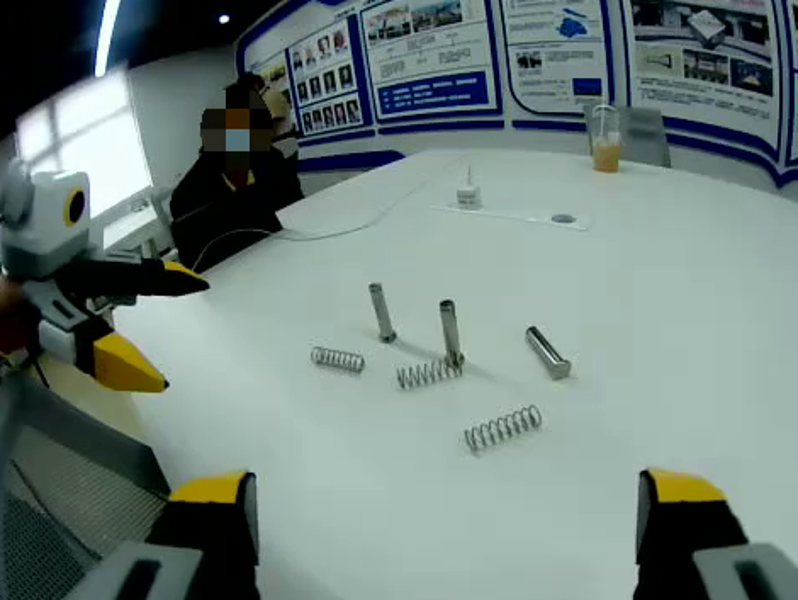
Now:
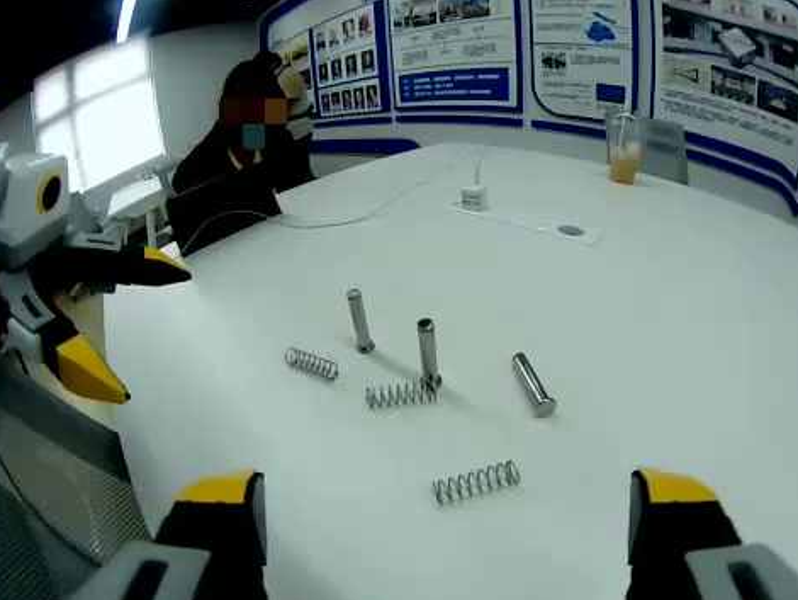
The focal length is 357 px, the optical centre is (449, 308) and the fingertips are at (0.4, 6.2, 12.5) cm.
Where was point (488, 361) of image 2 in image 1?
[503, 337]
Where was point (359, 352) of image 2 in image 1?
[382, 343]
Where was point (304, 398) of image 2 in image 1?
[332, 392]
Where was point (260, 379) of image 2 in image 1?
[287, 380]
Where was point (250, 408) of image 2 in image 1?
[282, 405]
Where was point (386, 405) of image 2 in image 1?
[415, 384]
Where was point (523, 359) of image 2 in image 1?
[535, 332]
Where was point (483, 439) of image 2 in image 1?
[508, 403]
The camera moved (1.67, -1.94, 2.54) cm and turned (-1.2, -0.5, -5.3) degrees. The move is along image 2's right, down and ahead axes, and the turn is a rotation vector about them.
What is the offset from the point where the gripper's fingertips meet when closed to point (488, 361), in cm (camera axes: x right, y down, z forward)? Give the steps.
In image 1: (503, 337)
Lens distortion: small
Corrected for the turn = (503, 337) rotated by (1.2, 0.5, 5.3) degrees = (504, 335)
Parallax in y = 335 - 361 = -26 px
Pixels from centre = 335 - 308 = 27 px
Depth = (focal length × move down - pixels from centre × move ahead) / parallax = (357 × (-1.94) - 27 × 2.54) / (-26) = (-692.58 - 68.58) / (-26) = -761.16 / (-26) = 29.3 cm
Right of the camera = (x - centre x) × depth / focal length = (488 - 449) × 29.3 / 357 = 3.2 cm
Down from the camera = (y - centre y) × depth / focal length = (361 - 308) × 29.3 / 357 = 4.3 cm
From the fingertips = (right, down, depth) - fingertips = (3.2, 4.3, 29.3) - (0.4, 6.2, 12.5) = (2.8, -1.9, 16.8) cm
Between the fingers? no
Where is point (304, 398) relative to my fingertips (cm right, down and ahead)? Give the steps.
In image 1: (332, 392)
Lens distortion: too large to triangulate
Estimated depth ≈ 26.1 cm
Right of the camera ≈ -11.5 cm
Down from the camera ≈ 7.2 cm
From the fingertips = (right, down, depth) - fingertips = (-11.5, 7.2, 26.1) - (0.4, 6.2, 12.5) = (-11.9, 1.0, 13.6) cm
Between the fingers? no
